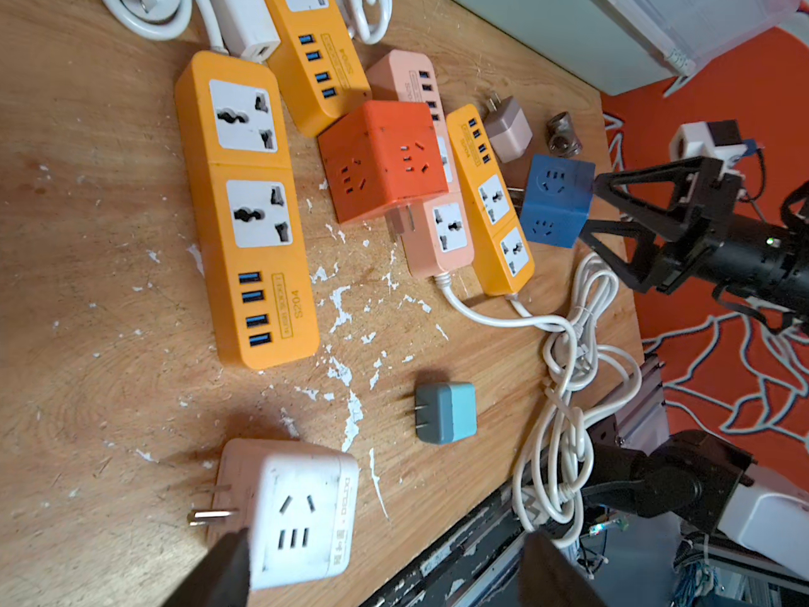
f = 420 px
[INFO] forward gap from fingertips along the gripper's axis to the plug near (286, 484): 82 millimetres.
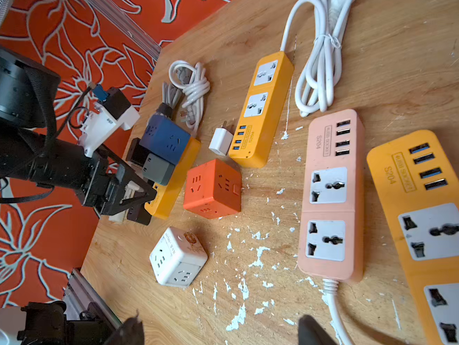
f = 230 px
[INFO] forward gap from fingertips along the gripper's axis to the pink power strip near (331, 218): 124 millimetres.
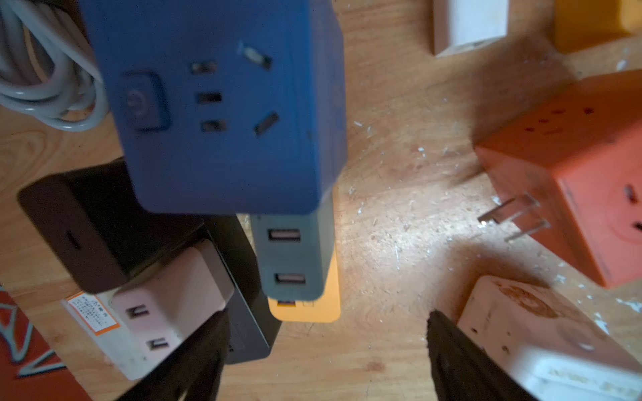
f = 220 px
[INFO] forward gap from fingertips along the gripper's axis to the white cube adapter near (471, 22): 62 millimetres.
